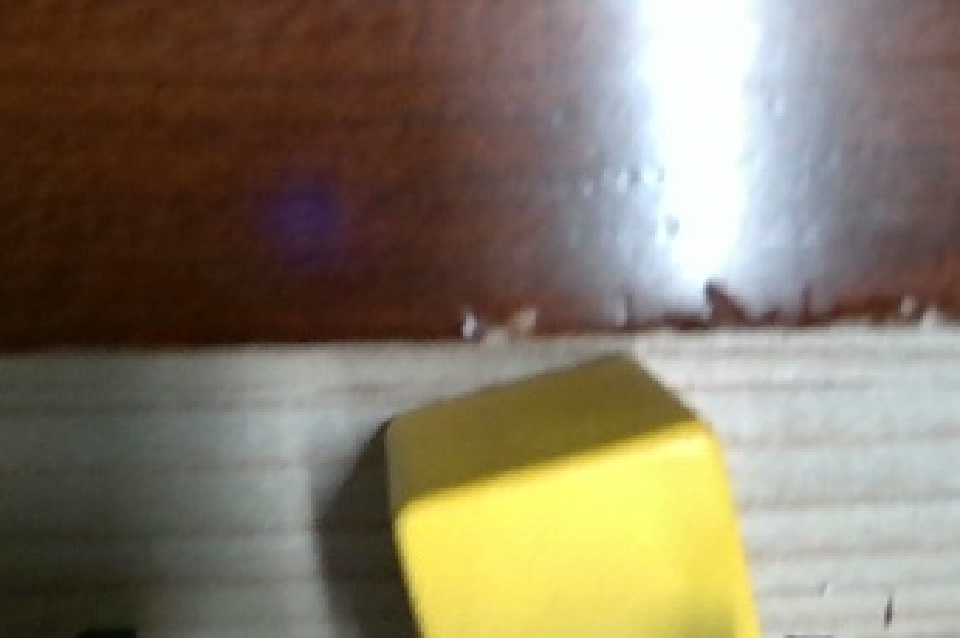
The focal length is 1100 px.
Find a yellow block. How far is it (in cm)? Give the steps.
Pixel: (566, 518)
Opposite edges: (415, 614), (734, 530)
Size in pixels = sqrt((734 - 415)**2 + (614 - 530)**2) = 330 px
Real size ~ 4.8 cm
Distance = focal length * real size / size in pixels = 1100 * 4.8 / 330 = 16.0 cm
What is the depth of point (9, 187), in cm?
10.4
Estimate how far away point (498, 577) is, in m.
0.15
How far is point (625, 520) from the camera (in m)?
0.16
